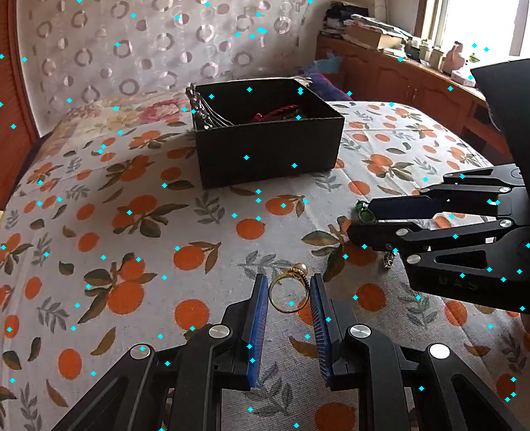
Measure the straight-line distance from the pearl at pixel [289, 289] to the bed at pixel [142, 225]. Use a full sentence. From the pearl at pixel [289, 289] to the bed at pixel [142, 225] it is 4.9 inches.
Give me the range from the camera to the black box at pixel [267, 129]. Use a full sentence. The black box at pixel [267, 129] has a depth from the camera of 7.8 inches.
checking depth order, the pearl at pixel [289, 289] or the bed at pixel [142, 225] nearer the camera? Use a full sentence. Between the pearl at pixel [289, 289] and the bed at pixel [142, 225], the one more in the foreground is the pearl.
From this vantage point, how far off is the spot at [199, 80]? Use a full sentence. The z-distance from the camera to the spot at [199, 80] is 73.1 inches.
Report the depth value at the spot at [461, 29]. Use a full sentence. The spot at [461, 29] has a depth from the camera of 42.1 inches.
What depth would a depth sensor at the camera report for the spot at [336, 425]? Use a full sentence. The spot at [336, 425] appears at a camera distance of 3.8 inches.
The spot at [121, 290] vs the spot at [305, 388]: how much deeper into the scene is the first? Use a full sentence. The range offset of the spot at [121, 290] beyond the spot at [305, 388] is 1.5 inches.
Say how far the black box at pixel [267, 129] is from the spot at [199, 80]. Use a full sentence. The straight-line distance between the black box at pixel [267, 129] and the spot at [199, 80] is 79.4 inches.
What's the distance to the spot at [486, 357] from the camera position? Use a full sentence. The depth of the spot at [486, 357] is 4.2 inches.
